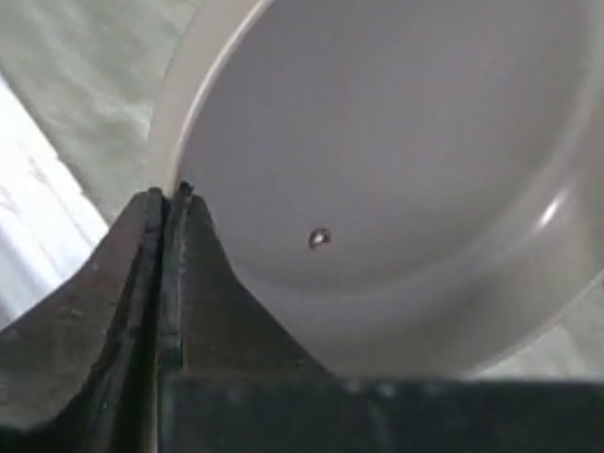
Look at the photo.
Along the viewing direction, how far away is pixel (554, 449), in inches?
1.4 in
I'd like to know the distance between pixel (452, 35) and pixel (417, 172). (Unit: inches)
1.2 in
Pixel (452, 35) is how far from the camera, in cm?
16.4 cm
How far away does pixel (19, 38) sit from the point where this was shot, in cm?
41.1 cm
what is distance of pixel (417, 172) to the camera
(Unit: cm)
18.3 cm
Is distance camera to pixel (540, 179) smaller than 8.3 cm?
No
